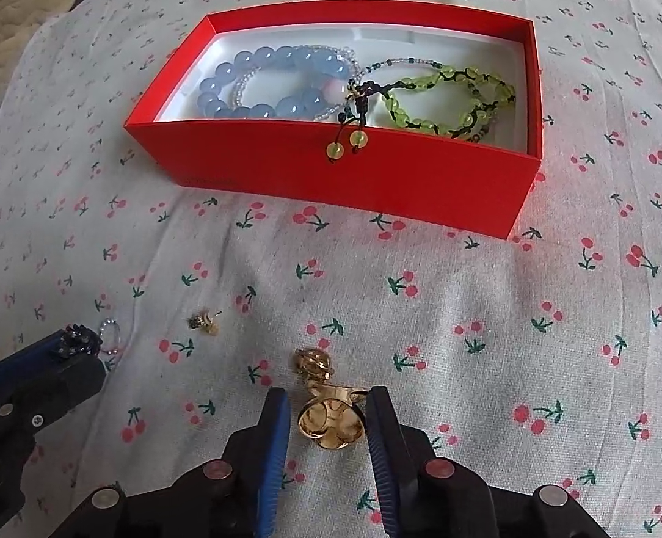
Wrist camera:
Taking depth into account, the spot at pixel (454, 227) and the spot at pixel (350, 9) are 0.122m apart.
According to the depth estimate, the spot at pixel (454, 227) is 0.155m from the camera.
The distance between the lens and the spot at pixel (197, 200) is 0.191m.
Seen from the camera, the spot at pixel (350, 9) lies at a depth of 0.158m.
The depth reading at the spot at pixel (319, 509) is 0.116m.
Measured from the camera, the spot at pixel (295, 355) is 0.145m away.
